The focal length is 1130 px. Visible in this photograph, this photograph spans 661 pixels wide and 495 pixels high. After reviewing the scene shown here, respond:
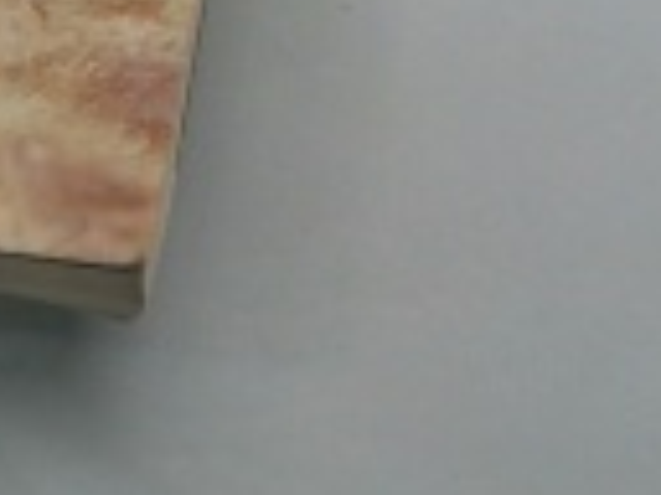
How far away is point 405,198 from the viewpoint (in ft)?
0.38

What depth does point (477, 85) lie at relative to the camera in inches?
4.83

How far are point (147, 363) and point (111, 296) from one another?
0.02 meters

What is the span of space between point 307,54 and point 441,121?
0.054 ft

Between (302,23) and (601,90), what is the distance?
33 mm

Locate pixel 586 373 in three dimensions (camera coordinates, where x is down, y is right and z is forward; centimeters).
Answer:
(1.2, 2.3, 10.7)

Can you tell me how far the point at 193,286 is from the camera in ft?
0.35

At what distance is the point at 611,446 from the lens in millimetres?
103

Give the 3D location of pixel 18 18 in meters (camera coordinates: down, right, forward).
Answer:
(-0.019, -0.026, 0.091)

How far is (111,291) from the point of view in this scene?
0.08 meters

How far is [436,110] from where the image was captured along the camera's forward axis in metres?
0.12

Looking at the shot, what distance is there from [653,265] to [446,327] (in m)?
0.02

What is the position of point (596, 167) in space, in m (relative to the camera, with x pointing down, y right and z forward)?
(-0.008, 0.027, 0.118)

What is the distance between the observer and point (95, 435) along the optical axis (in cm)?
10.0

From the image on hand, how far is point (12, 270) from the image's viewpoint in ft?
0.27

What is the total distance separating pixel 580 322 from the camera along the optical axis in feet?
0.36
